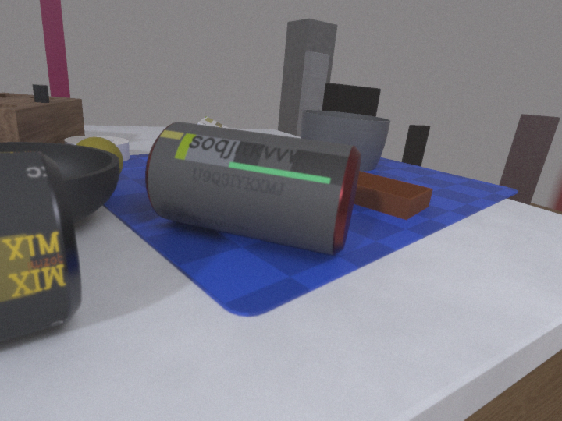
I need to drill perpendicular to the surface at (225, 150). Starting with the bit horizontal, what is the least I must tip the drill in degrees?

approx. 47 deg

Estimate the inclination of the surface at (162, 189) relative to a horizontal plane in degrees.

approx. 86 deg

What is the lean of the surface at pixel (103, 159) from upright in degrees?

approx. 3 deg

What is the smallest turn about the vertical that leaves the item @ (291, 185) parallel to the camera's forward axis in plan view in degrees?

approx. 75 deg

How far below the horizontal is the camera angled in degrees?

approx. 20 deg

